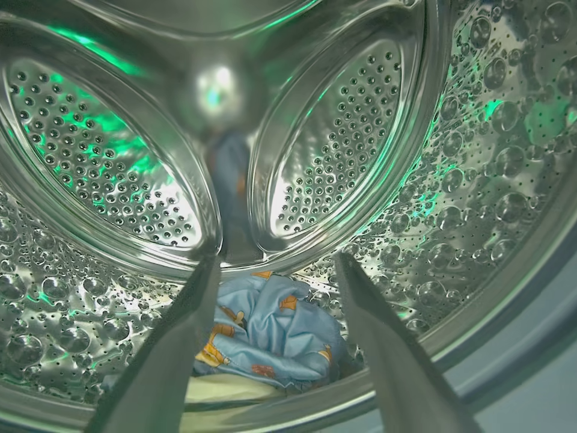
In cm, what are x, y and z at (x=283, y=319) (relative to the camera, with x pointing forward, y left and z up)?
(26.4, 0.4, -9.3)

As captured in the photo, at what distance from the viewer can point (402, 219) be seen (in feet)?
1.149

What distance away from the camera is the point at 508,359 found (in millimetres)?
154

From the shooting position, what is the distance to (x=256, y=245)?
1.402 ft

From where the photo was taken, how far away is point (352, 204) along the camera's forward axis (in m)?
0.410

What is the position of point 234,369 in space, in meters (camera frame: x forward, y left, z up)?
(0.211, 0.040, -0.113)

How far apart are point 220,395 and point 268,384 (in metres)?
0.035

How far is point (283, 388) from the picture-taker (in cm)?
20.4

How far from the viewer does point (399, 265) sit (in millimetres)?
326

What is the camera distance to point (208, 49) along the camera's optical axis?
29.3cm

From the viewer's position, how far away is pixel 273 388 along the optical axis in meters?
0.203

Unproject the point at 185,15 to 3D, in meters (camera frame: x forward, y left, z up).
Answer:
(0.269, 0.095, 0.184)

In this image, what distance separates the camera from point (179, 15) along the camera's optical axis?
268 millimetres

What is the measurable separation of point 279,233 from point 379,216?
139mm
